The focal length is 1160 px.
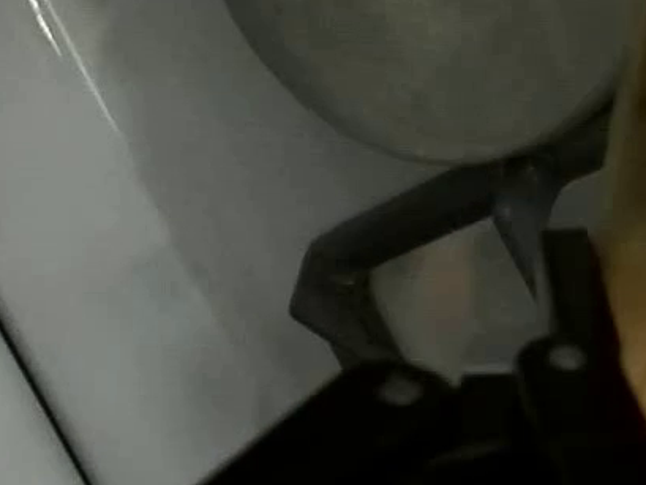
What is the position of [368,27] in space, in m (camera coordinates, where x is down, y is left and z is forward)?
(-0.062, -0.014, 0.333)

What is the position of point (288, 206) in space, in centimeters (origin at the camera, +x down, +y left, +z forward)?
(-1.4, 1.2, 42.4)

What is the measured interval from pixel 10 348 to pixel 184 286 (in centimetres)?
7.8

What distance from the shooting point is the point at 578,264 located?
0.496ft

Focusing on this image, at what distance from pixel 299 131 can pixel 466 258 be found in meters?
0.074

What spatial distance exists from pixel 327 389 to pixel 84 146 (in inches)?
13.19

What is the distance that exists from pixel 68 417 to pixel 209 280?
7.5 cm

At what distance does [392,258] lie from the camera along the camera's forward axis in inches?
16.03

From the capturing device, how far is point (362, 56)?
0.340m

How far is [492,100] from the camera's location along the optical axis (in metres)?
0.321

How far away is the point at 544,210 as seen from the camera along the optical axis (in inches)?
13.37

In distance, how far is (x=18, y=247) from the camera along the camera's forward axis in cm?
42.3

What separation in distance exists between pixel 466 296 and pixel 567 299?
25.6 centimetres

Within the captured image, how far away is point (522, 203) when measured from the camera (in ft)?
1.099

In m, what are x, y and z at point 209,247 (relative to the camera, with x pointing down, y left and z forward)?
(0.001, 0.042, 0.448)

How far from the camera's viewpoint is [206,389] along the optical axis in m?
0.444

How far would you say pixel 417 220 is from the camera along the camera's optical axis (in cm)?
38.4
